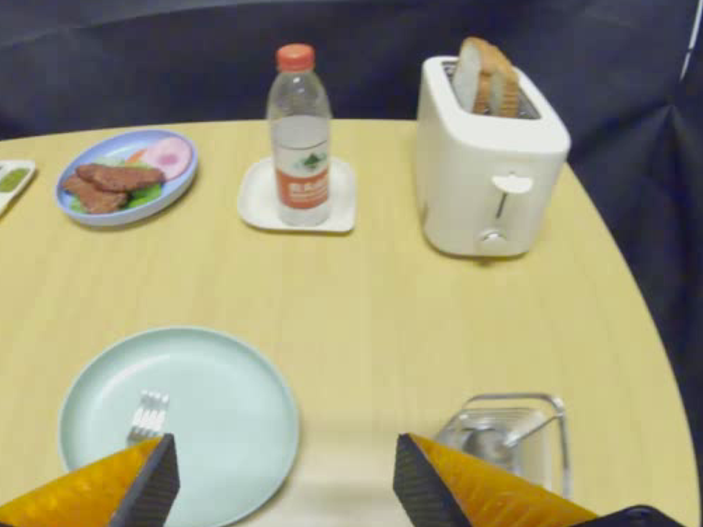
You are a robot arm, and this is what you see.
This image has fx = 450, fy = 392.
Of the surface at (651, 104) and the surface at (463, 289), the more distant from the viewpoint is the surface at (651, 104).
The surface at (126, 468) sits 0.11 m from the camera.
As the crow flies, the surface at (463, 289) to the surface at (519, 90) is 0.25 m.
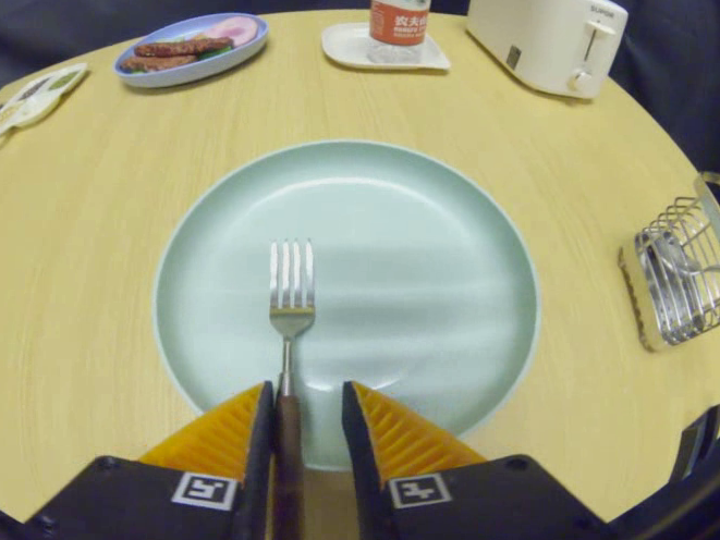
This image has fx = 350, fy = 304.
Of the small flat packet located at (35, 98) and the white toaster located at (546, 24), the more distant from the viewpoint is the small flat packet.
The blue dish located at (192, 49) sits 0.28 m from the camera.
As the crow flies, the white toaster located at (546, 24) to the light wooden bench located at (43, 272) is 0.51 m.
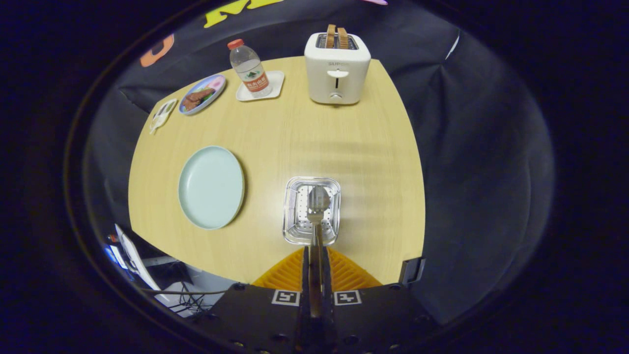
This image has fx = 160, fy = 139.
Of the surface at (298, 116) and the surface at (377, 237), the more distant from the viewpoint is the surface at (298, 116).
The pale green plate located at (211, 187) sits 0.30 m from the camera.
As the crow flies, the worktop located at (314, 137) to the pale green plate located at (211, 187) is 0.27 m.
